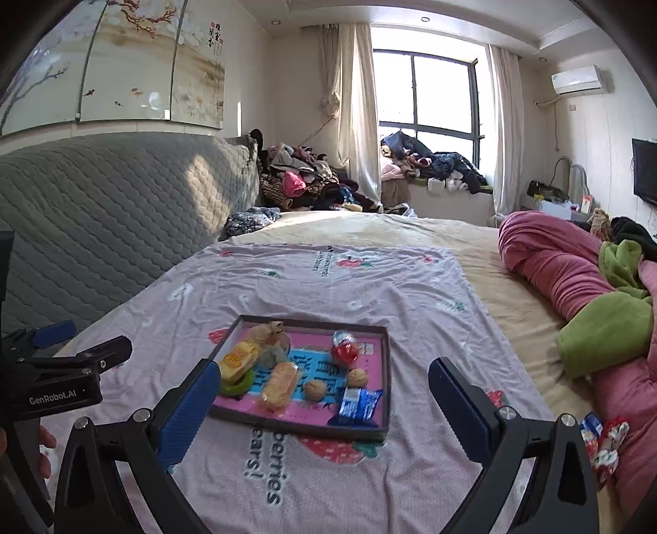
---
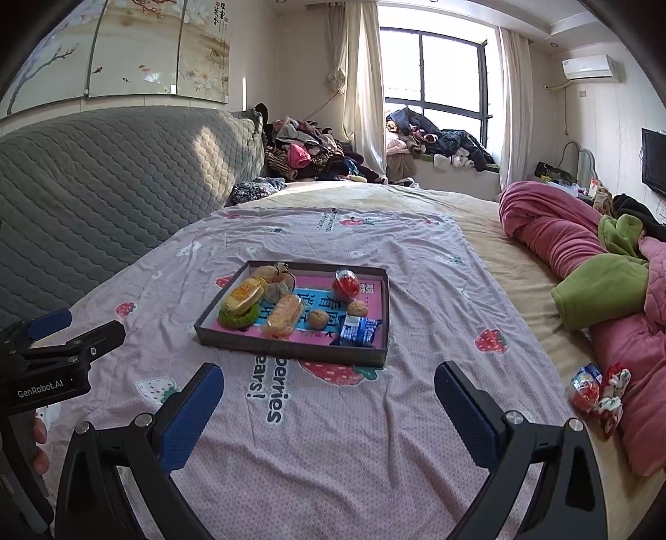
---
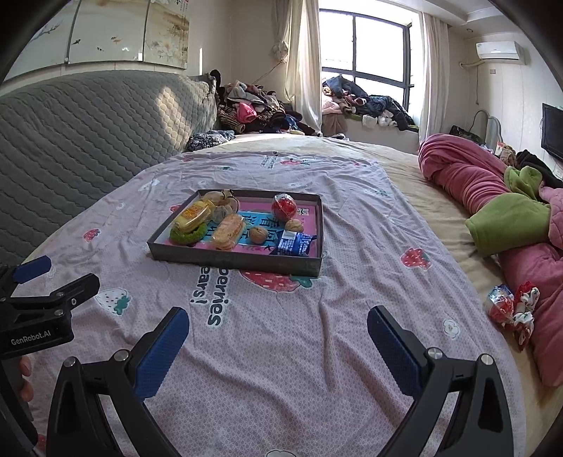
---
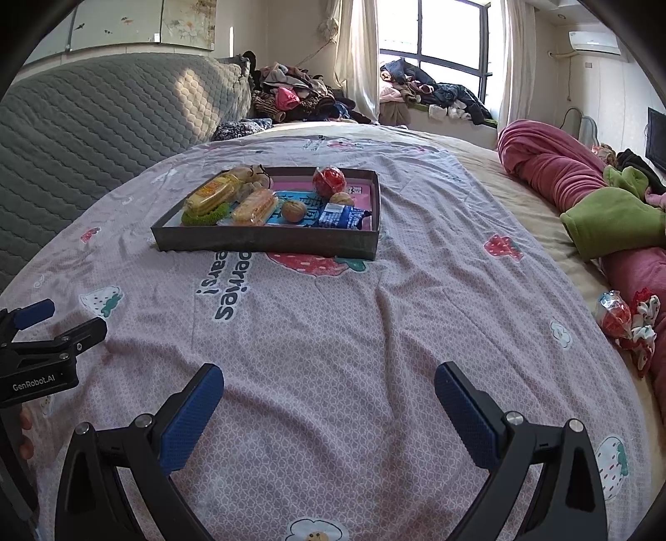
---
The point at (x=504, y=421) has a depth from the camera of 2.4 inches.
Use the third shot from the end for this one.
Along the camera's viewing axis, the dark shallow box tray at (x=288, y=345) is 13.7 inches out.
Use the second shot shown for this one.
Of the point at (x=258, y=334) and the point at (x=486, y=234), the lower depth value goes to the point at (x=258, y=334).
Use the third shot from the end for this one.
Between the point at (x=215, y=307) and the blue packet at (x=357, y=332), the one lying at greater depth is the point at (x=215, y=307).
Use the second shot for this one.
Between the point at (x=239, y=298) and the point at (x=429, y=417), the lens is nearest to the point at (x=429, y=417).
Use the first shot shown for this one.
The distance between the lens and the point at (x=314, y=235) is 45.0 inches.
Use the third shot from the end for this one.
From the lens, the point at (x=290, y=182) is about 66.3 inches away.
